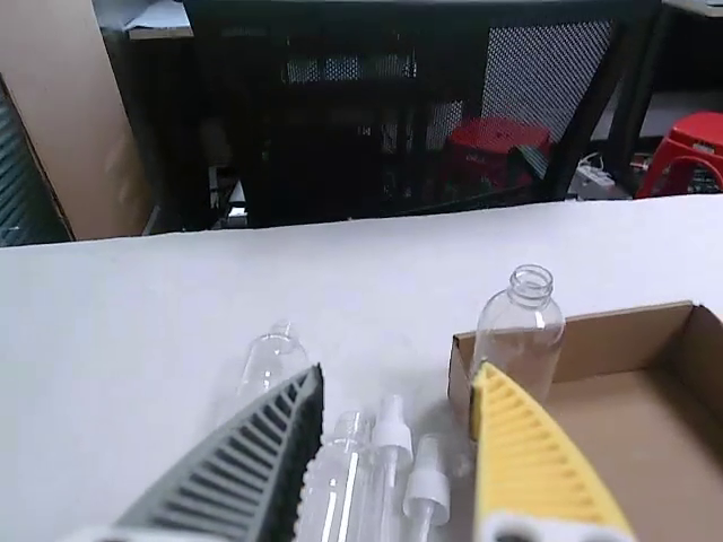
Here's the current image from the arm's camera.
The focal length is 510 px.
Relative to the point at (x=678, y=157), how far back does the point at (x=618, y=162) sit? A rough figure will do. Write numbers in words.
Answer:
sixty-two centimetres
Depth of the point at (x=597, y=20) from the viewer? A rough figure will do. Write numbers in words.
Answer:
forty-eight centimetres
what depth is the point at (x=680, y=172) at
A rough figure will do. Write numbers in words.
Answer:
one hundred fifty-seven centimetres
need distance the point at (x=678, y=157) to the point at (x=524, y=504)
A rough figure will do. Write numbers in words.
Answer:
one hundred seventy-three centimetres
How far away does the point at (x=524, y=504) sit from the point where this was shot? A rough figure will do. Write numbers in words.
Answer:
eight centimetres
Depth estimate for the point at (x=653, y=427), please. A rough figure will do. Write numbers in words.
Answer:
twenty-nine centimetres
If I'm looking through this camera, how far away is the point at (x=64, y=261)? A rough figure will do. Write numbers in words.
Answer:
forty-four centimetres
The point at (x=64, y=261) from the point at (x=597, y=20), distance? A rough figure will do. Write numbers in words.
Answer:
fifty-three centimetres
